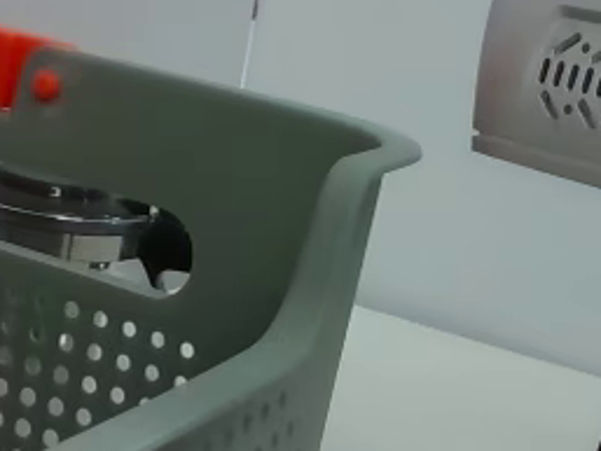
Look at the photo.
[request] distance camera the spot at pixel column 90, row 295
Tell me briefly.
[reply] The z-distance from the camera to the spot at pixel column 90, row 295 is 41.0cm.
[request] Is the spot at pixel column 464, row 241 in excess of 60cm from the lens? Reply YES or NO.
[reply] YES
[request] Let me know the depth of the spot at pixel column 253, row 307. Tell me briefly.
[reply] From the lens, the spot at pixel column 253, row 307 is about 38.5cm away.
